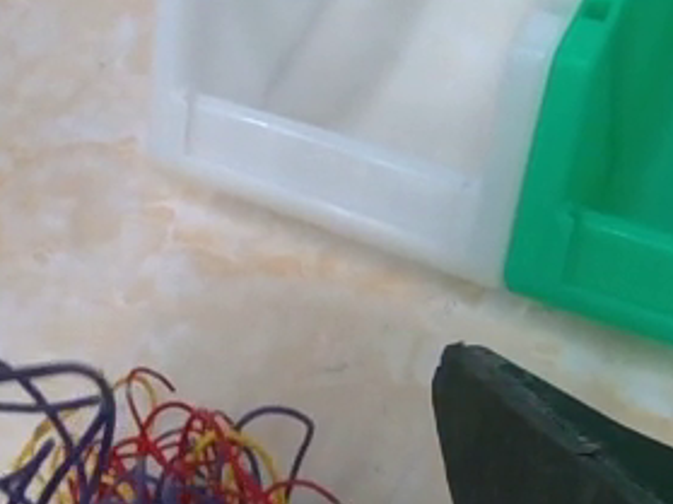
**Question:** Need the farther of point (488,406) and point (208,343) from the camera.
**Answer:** Point (208,343).

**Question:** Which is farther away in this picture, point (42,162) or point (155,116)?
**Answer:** Point (42,162).

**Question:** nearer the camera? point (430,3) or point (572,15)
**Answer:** Point (572,15).

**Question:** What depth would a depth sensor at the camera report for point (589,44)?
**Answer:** 26.4 cm.

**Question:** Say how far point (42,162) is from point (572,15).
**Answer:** 20.5 cm.

